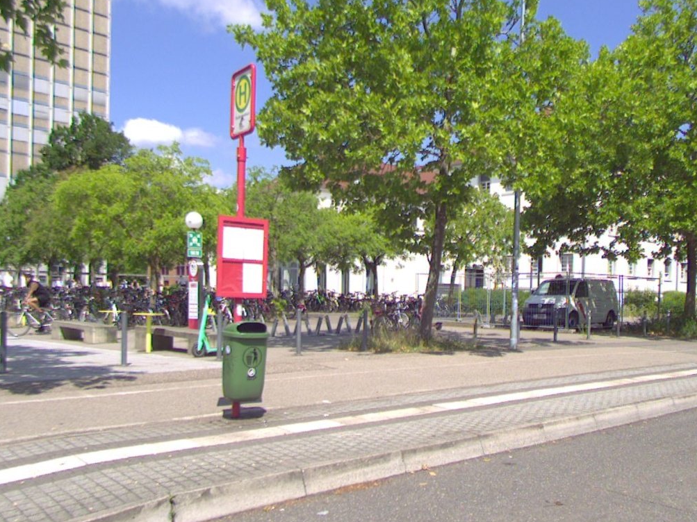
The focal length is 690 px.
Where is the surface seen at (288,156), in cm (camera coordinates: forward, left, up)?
(1571, 134, 224)

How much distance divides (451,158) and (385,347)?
394 cm

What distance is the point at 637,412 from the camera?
7958mm

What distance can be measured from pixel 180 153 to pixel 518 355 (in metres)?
15.5

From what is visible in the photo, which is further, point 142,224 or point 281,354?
point 142,224

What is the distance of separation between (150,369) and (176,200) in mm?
14734

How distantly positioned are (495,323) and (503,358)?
14.6m

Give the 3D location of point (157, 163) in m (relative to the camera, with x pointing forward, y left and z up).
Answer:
(23.97, 6.46, 3.17)

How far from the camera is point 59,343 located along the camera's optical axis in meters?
16.9

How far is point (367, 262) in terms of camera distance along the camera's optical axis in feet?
130

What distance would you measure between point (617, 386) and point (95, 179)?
18414 millimetres

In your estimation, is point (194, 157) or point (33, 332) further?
point (194, 157)

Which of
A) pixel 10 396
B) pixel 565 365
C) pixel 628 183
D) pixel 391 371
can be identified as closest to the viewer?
pixel 10 396

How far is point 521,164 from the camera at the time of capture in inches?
459

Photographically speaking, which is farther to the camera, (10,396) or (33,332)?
(33,332)

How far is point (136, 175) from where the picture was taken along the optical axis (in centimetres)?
2522

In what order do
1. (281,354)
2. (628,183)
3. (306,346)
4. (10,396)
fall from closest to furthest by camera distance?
(10,396) → (281,354) → (306,346) → (628,183)

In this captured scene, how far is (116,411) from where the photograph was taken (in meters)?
6.74

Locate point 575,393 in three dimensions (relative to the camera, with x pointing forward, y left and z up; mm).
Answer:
(8438, -2845, -1600)

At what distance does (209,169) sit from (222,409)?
65.6 feet

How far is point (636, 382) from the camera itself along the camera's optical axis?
9845 mm

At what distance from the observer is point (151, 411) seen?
264 inches

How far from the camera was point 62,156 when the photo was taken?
255 ft
